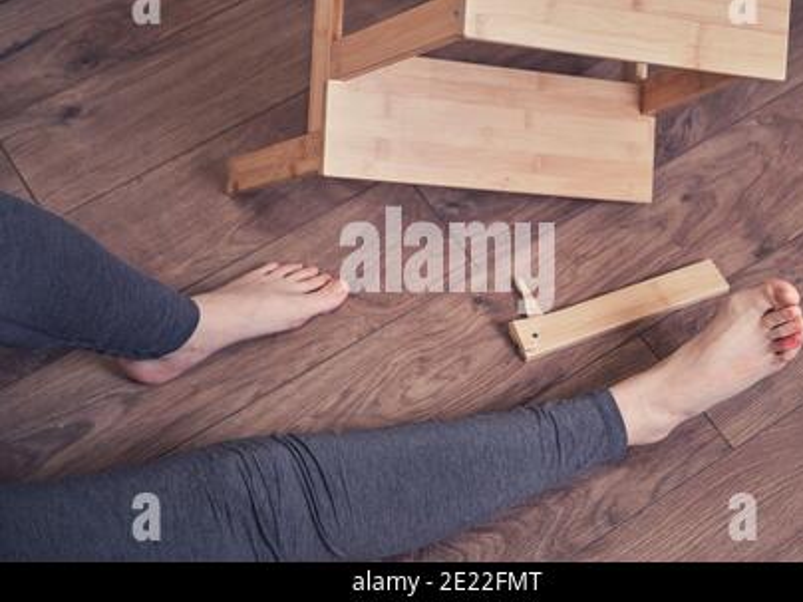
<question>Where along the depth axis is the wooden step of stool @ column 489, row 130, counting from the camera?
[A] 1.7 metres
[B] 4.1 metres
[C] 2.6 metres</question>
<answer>[A]</answer>
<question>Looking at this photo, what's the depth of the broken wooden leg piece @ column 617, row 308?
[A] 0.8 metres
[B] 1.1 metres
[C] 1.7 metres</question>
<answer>[C]</answer>
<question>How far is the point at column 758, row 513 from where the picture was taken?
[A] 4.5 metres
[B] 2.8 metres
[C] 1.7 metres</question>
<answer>[C]</answer>
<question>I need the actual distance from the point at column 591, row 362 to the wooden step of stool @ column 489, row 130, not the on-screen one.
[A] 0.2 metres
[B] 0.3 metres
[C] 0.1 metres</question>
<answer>[B]</answer>
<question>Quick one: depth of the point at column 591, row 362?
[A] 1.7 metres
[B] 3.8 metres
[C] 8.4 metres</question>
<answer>[A]</answer>
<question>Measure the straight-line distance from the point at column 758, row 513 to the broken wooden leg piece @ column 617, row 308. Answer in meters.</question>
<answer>0.3 metres.</answer>
